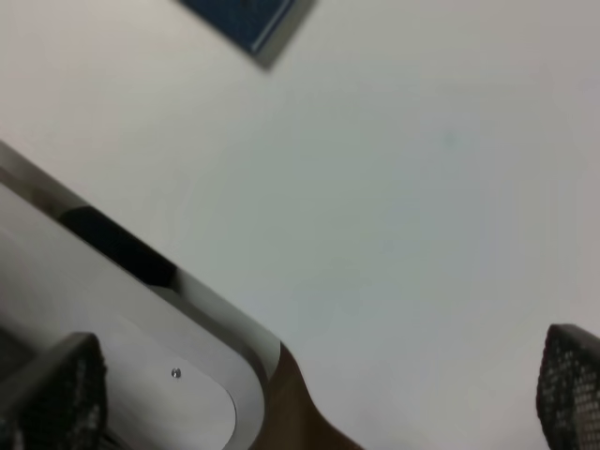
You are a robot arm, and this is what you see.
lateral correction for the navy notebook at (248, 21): Left: 3 cm.
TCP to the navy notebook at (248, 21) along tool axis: 24 cm.
